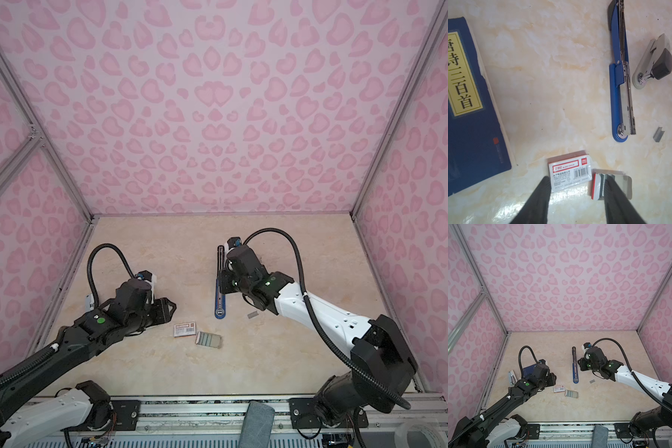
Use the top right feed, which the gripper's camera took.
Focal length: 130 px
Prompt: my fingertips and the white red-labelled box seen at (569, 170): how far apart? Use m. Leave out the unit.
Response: 0.108

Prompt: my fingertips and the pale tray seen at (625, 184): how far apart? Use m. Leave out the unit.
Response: 0.194

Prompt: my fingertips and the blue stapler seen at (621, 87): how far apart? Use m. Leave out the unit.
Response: 0.203

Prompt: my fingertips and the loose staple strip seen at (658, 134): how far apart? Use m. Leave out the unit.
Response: 0.293

